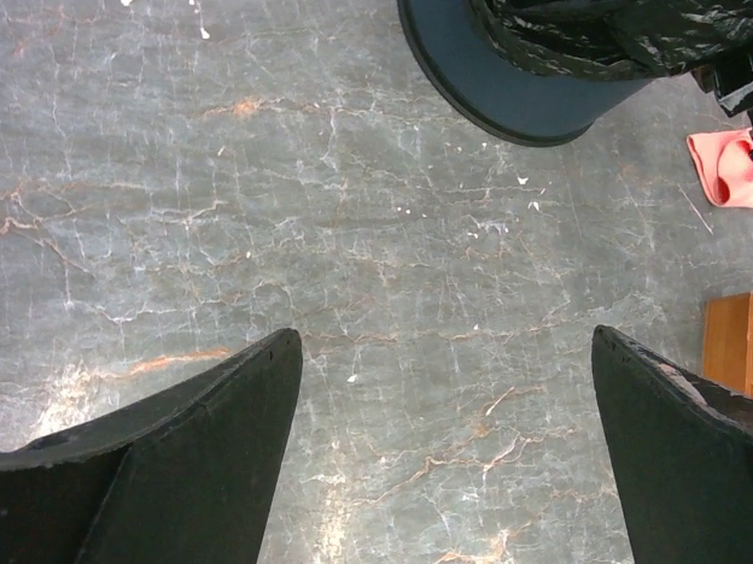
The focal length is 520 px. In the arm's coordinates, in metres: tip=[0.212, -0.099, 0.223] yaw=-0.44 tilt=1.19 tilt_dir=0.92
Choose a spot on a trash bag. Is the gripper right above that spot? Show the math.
Trash bag: pixel (590, 33)
Where the gripper would land: (291, 382)
Gap right in the picture ≈ 0.124 m
Gap up in the picture ≈ 0.193 m
Picture right, in the arm's axes = (cos(yaw), sin(yaw)) = (cos(-0.44), sin(-0.44)) = (0.905, -0.426)
Picture up, in the arm's axes = (-sin(yaw), cos(yaw)) = (0.426, 0.905)
Move = gap right * picture right + gap up * picture up = 0.124 * (0.905, -0.426) + 0.193 * (0.426, 0.905) = (0.194, 0.122) m
Target = tip + move = (0.212, -0.099) + (0.194, 0.122) = (0.406, 0.023) m
Length of the move = sqrt(0.194^2 + 0.122^2) = 0.229 m
Lined up (within 0.02 m)? 0.229 >= 0.02, so no
